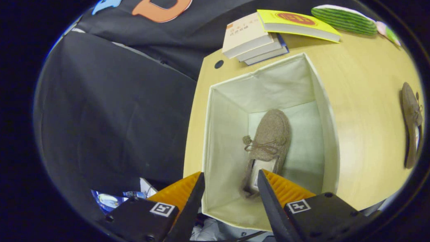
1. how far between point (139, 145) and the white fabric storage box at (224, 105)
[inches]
33
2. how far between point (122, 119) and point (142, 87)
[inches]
11
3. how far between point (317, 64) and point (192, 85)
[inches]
35
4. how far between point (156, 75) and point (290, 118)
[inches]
35
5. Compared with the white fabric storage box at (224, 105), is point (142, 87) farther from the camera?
Yes
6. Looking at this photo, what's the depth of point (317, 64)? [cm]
28
